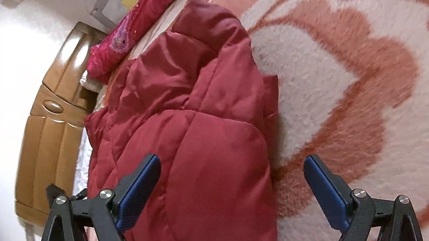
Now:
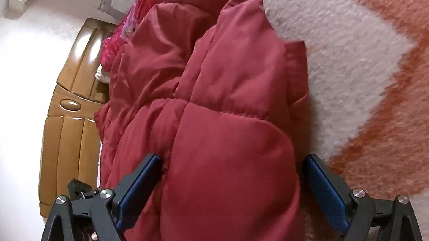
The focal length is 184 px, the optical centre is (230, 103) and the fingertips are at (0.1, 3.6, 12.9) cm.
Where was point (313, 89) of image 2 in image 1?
[281, 109]
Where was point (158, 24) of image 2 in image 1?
[167, 50]
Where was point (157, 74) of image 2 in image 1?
[169, 90]
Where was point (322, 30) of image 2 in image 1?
[292, 66]
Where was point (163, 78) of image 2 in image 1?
[173, 95]
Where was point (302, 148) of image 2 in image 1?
[272, 149]
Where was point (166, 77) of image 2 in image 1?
[175, 93]
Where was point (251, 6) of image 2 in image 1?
[243, 47]
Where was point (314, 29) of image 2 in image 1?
[287, 65]
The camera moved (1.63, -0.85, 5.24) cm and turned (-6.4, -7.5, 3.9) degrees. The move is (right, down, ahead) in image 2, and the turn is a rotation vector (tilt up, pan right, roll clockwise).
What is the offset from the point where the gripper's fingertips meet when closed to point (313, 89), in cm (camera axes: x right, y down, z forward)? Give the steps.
In image 1: (281, 109)
Lens distortion: small
Without the rotation = (281, 109) rotated by (6.4, 7.5, -3.9) degrees = (308, 84)
Parallax in x = 308 − 313 = -5 px, too small to triangulate
Depth by eye ≈ 12.3 cm
Right of the camera ≈ 6.0 cm
Down from the camera ≈ -1.0 cm
From the fingertips = (right, down, depth) − fingertips = (6.0, -1.0, 12.3) − (0.1, 3.6, 12.9) = (5.9, -4.6, -0.6) cm
Is that point where the fingertips would close? no
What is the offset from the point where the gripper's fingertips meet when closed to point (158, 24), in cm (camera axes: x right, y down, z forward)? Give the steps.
In image 1: (167, 50)
Lens distortion: too large to triangulate
Depth by eye ≈ 16.4 cm
Right of the camera ≈ -7.3 cm
Down from the camera ≈ -8.0 cm
From the fingertips = (right, down, depth) − fingertips = (-7.3, -8.0, 16.4) − (0.1, 3.6, 12.9) = (-7.4, -11.6, 3.5) cm
Is that point where the fingertips would close? no
